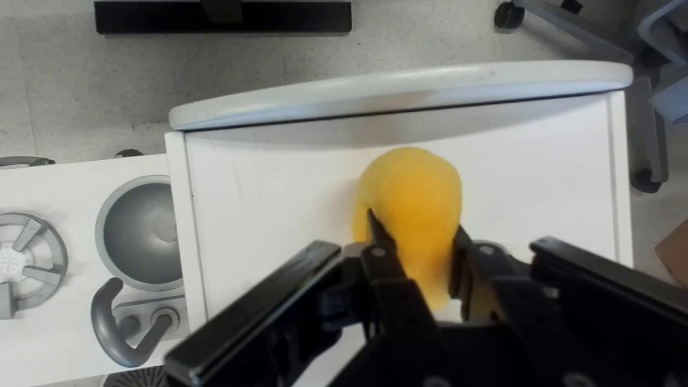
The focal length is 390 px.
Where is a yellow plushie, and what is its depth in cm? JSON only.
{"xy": [414, 193], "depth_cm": 15.9}
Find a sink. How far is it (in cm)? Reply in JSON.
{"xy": [143, 231], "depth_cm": 58.5}
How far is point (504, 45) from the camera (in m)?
1.09
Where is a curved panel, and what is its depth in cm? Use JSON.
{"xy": [397, 89], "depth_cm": 16.0}
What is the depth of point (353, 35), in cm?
102.1
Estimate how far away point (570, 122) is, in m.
0.23
